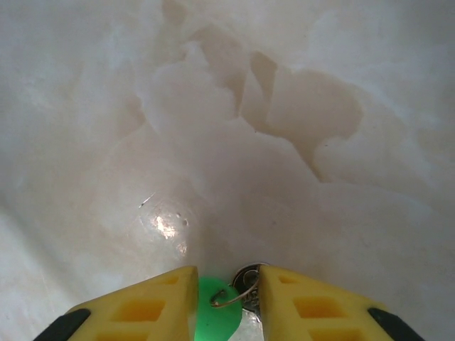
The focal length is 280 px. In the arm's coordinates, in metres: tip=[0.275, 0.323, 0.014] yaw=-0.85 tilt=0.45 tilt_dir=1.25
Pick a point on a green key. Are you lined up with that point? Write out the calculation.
Green key: pixel (214, 314)
Where the gripper would land: (232, 273)
Offset right in the image ≈ -0.004 m
Offset up in the image ≈ -0.012 m
Image right, in the arm's axes = (cos(yaw), sin(yaw)) = (cos(-0.85), sin(-0.85)) = (0.660, -0.751)
Image up, in the arm's axes = (-sin(yaw), cos(yaw)) = (0.751, 0.660)
Move = offset right × image right + offset up × image up = -0.004 × (0.660, -0.751) + (-0.012) × (0.751, 0.660) = (-0.012, -0.005) m
Target = tip + move = (0.275, 0.323) + (-0.012, -0.005) = (0.263, 0.318) m
Distance to move = √((-0.012)² + (-0.005)²) = 0.013 m
Lined up (within 0.02 m)? 0.013 < 0.02, so yes
